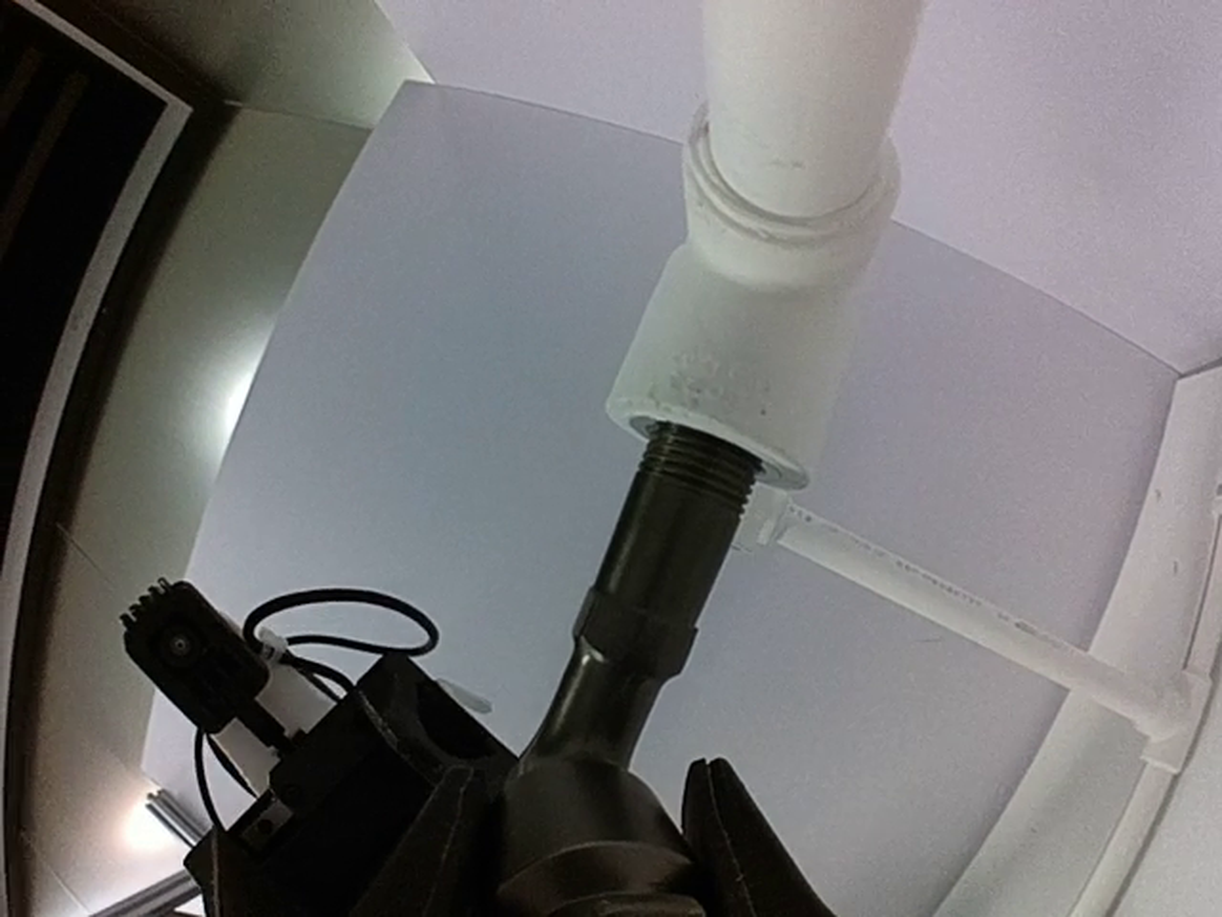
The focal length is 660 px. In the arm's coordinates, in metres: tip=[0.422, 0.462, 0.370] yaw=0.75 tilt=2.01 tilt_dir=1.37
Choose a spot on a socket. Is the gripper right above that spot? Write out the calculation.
Socket: at (736, 383)
Going straight down, the gripper lands at: (593, 794)
Offset right in the picture ≈ 0.058 m
Offset up in the picture ≈ -0.031 m, after correcting for the viewing angle (in raw pixels, the point is above the landing spot)
Picture right, in the arm's axes = (cos(yaw), sin(yaw)) = (cos(0.75), sin(0.75)) = (0.732, 0.682)
Picture up, in the arm's axes = (-sin(yaw), cos(yaw)) = (-0.682, 0.732)
Move = offset right × picture right + offset up × picture up = 0.058 × (0.732, 0.682) + (-0.031) × (-0.682, 0.732) = (0.064, 0.017) m
New position = tip + move = (0.422, 0.462) + (0.064, 0.017) = (0.486, 0.479) m
Length of the move = √(0.064² + 0.017²) = 0.066 m
Lined up (within 0.02 m)? 0.066 ≥ 0.02, so no
